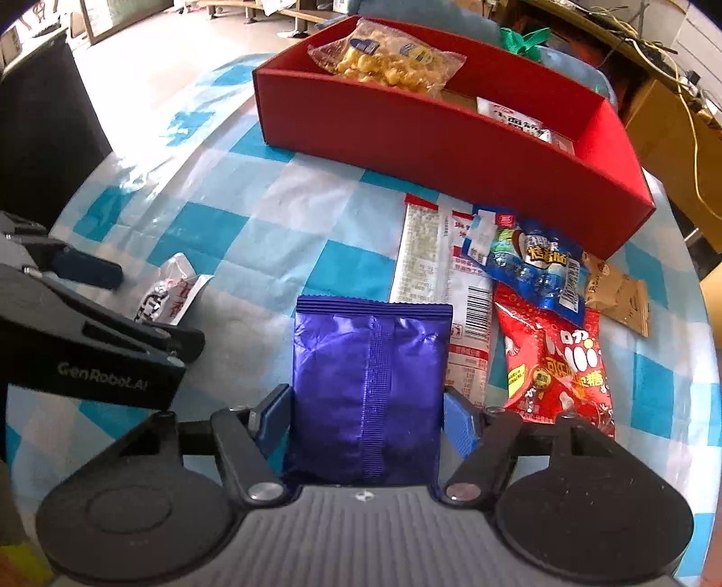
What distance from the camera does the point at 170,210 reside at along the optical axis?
208 mm

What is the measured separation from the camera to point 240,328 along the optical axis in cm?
17.7

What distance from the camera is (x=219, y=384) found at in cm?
16.5

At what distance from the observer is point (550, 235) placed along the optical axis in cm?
20.2

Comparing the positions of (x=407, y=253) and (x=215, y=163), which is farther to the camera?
(x=215, y=163)

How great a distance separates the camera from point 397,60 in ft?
0.622

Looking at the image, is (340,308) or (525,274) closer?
(340,308)

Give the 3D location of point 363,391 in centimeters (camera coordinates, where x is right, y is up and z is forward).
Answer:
(0.0, -3.1, 13.2)

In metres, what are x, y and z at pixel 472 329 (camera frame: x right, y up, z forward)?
(0.057, -0.008, 0.172)

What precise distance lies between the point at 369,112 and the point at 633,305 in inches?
9.02

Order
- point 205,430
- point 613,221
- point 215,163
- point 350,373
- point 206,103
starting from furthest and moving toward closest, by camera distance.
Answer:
point 206,103 → point 215,163 → point 613,221 → point 350,373 → point 205,430

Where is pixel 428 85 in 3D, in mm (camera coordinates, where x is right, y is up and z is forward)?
(45, 161, 194)

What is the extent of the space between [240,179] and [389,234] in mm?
118

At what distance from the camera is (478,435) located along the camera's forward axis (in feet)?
0.297

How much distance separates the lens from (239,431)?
8.0 cm

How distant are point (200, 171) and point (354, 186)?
124 millimetres

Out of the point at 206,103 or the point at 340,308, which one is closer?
the point at 340,308

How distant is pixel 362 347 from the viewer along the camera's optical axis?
0.450 feet

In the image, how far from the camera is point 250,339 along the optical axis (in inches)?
6.90

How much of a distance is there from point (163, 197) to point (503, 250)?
244mm

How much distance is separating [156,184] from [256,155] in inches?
3.39

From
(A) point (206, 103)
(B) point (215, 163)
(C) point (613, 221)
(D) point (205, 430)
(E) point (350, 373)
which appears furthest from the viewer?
(A) point (206, 103)

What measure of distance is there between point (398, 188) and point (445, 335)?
130 mm
